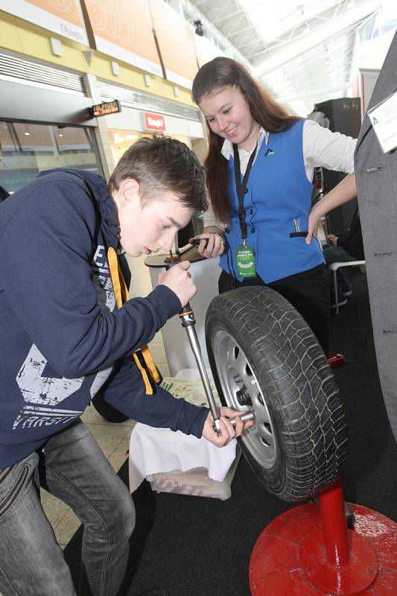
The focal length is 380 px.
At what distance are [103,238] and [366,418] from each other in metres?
2.13

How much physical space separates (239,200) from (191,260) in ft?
2.87

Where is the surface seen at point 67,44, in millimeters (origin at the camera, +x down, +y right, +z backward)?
(-4261, -2202, -6391)

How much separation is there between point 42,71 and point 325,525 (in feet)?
22.5

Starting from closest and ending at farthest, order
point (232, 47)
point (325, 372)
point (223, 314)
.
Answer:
point (325, 372) < point (223, 314) < point (232, 47)

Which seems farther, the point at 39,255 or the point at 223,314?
the point at 223,314

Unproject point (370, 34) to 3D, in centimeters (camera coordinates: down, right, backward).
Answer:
(-1174, 767, -1697)

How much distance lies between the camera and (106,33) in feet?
23.4

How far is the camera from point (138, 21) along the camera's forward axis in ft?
26.8

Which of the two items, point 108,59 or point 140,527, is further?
point 108,59

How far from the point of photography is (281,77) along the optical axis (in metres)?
22.3

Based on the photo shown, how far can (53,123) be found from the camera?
6.06m

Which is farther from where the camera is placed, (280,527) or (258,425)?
(280,527)

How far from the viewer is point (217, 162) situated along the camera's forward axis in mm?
1720

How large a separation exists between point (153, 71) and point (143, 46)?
0.63 metres

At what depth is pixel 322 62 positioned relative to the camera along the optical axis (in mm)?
21891

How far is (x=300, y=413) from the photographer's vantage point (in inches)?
34.2

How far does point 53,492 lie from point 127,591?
74 cm

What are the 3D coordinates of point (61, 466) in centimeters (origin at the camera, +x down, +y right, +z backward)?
(52, -42, -116)

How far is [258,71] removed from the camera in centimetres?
1959

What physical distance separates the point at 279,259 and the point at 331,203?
30 cm

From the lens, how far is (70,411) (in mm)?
966

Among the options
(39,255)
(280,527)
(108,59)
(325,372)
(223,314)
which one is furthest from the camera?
(108,59)
